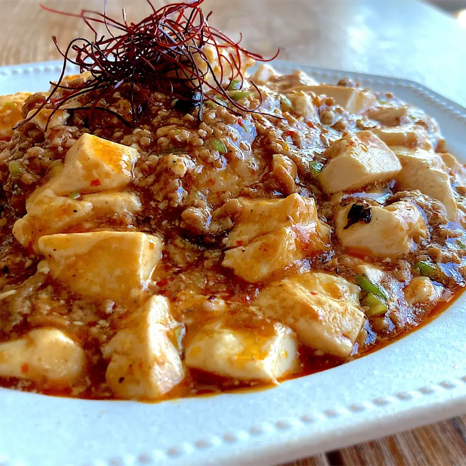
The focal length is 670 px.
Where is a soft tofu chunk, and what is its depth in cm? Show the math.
Location: (102, 262)
Endpoints: (39, 250), (156, 265)
Size in pixels = sqrt((156 - 39)^2 + (265 - 250)^2) = 118 px
Real size ≈ 2.7 cm
Depth = focal length * real size / size in pixels = 670 * 2.7 / 118 = 15.3 cm
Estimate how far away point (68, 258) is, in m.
0.156
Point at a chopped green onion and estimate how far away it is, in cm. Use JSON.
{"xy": [369, 287], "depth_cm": 16.1}
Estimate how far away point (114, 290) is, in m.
0.154
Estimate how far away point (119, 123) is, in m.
0.182
